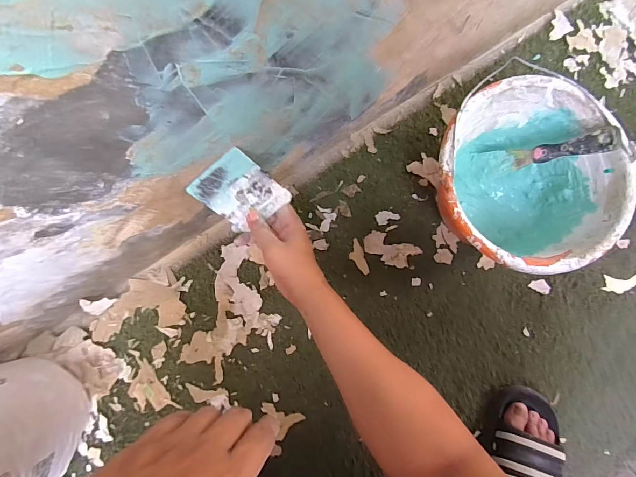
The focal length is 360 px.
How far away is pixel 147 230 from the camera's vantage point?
0.469 metres

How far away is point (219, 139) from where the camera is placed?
1.226 feet

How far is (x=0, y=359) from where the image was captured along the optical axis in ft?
1.873

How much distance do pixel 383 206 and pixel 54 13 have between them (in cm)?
46.1

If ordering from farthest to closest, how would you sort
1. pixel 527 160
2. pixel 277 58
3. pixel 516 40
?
1. pixel 516 40
2. pixel 527 160
3. pixel 277 58

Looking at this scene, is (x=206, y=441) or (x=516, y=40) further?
(x=516, y=40)

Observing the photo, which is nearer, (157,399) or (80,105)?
(80,105)

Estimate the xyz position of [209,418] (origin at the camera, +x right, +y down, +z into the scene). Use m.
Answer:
(-0.072, 0.120, 0.248)

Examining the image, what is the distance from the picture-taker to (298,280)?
42.8 cm

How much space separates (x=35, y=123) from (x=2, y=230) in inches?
5.11

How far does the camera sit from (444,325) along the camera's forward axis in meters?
0.564

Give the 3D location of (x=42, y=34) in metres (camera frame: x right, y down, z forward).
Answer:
(-0.137, -0.102, 0.190)

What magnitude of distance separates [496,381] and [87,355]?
627mm

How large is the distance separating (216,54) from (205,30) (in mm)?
22

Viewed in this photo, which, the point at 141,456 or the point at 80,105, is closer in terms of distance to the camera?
the point at 141,456

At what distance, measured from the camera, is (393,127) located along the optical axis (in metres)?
0.586

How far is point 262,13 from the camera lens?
0.258 m

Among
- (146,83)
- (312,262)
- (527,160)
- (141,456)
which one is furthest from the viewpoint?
(527,160)

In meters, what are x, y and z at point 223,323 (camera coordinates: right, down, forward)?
(-0.145, 0.132, 0.570)

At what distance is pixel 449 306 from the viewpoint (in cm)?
56.5

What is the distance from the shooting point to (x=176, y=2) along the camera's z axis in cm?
21.4

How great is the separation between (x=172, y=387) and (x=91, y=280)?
197 mm

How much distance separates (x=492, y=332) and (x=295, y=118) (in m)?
0.441
